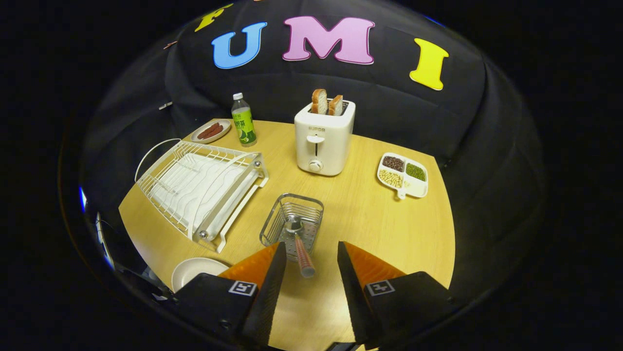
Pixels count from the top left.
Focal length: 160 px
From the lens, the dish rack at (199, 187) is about 14 inches away.
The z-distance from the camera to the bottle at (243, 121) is 16 inches.
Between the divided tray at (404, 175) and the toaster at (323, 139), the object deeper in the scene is the divided tray.
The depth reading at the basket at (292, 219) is 11 inches.
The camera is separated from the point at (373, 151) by 18 inches.
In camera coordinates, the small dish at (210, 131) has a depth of 22 inches.
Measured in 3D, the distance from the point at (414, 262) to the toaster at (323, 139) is 13 inches.
